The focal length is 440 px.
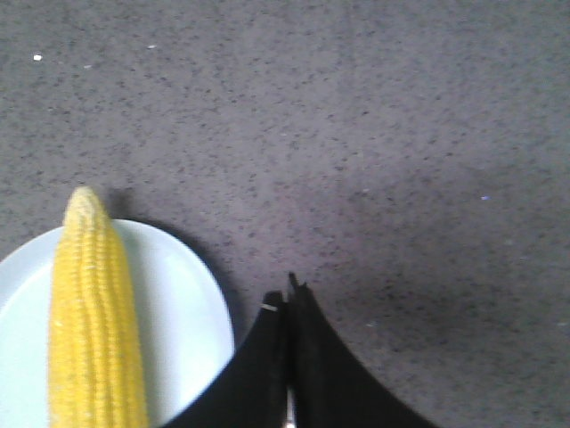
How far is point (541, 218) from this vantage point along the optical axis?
279 millimetres

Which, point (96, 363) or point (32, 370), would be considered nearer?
point (96, 363)

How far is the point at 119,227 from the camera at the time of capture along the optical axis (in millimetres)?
291

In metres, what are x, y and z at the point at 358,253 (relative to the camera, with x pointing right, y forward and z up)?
(0.050, 0.285, -0.032)

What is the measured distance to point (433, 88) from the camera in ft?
1.029

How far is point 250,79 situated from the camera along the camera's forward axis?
1.092 feet

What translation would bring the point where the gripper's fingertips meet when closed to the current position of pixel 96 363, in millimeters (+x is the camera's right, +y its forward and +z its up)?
(-104, 124, -55)

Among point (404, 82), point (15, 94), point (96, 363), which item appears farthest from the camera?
point (15, 94)

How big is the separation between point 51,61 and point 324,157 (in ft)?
0.778

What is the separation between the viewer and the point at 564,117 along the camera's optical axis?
0.297 m

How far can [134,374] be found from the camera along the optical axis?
0.816ft

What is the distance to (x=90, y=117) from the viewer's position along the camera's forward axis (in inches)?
13.33

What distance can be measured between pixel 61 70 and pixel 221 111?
140 mm

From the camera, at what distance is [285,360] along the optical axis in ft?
0.297

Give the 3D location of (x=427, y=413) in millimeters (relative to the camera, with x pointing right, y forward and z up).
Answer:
(83, 253, -120)

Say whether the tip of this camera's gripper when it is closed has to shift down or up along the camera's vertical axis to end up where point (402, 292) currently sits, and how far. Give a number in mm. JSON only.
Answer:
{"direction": "down", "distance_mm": 23}

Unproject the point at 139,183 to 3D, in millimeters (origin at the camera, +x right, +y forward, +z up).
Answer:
(-103, 318, 15)

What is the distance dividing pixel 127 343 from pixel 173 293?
4.3 cm

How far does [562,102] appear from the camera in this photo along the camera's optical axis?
0.300m

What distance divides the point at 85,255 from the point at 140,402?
0.089 metres

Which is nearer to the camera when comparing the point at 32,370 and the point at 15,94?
the point at 32,370

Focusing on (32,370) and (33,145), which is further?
(33,145)

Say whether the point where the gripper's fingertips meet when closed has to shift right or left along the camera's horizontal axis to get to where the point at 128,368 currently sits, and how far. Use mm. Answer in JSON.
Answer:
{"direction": "left", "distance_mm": 89}

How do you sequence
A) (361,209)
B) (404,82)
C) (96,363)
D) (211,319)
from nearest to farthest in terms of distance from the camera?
(96,363) → (211,319) → (361,209) → (404,82)

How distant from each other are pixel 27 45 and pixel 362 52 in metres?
0.274

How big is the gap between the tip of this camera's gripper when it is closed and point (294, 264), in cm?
17.1

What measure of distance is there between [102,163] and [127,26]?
0.120 m
